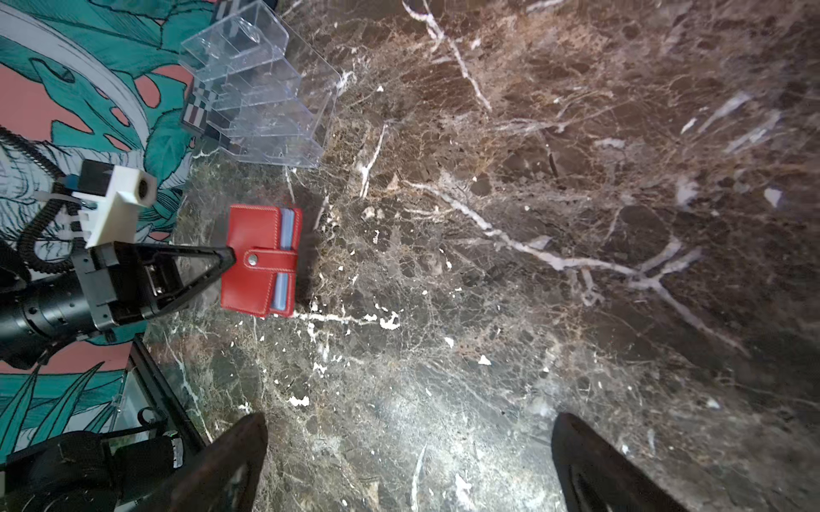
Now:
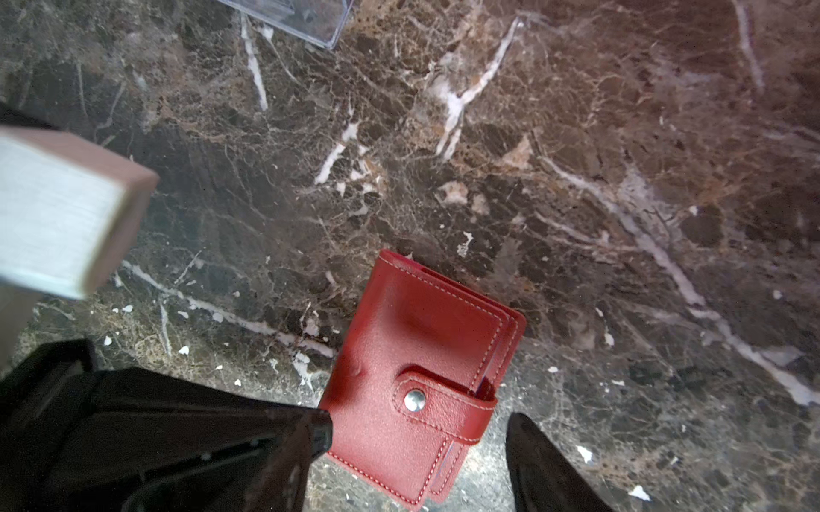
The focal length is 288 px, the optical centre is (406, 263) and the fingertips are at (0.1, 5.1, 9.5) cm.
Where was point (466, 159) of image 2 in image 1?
[372, 194]
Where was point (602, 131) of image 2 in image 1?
[426, 158]
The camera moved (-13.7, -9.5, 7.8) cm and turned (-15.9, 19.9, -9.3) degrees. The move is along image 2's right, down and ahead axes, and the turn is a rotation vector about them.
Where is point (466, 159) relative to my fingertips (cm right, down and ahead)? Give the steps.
Same point in image 1: (372, 194)
Lens distortion: small
Without the rotation = (372, 194) rotated by (15.9, -19.9, 9.3) degrees = (272, 71)
Parallax in x = 272 − 466 = -194 px
Pixels from centre = 272 − 406 = -134 px
Depth = (focal length × move right − pixels from centre × move ahead) / parallax = (288 × (-13.7) − (-134) × 7.8) / (-194) = (-3945.6 − (-1045.2)) / (-194) = -2900.4 / (-194) = 15.0 cm
Right of the camera ≈ 3.1 cm
Down from the camera ≈ -5.0 cm
Offset = (right, down, depth) − fingertips = (3.1, -5.0, 15.0) − (0.1, 5.1, 9.5) = (3.0, -10.1, 5.5) cm
If I closed now, would that point be between the fingertips? no
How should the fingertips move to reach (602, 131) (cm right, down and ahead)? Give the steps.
Same point in image 1: (426, 158)
Lens distortion: small
Without the rotation = (426, 158) rotated by (15.9, -19.9, 9.3) degrees = (346, 46)
Parallax in x = 346 − 602 = -256 px
Pixels from centre = 346 − 406 = -60 px
Depth = (focal length × move right − pixels from centre × move ahead) / parallax = (288 × (-13.7) − (-60) × 7.8) / (-256) = (-3945.6 − (-468)) / (-256) = -3477.6 / (-256) = 13.6 cm
Right of the camera ≈ 9.3 cm
Down from the camera ≈ -5.8 cm
Offset = (right, down, depth) − fingertips = (9.3, -5.8, 13.6) − (0.1, 5.1, 9.5) = (9.2, -10.9, 4.1) cm
If I closed now, would that point be between the fingertips? no
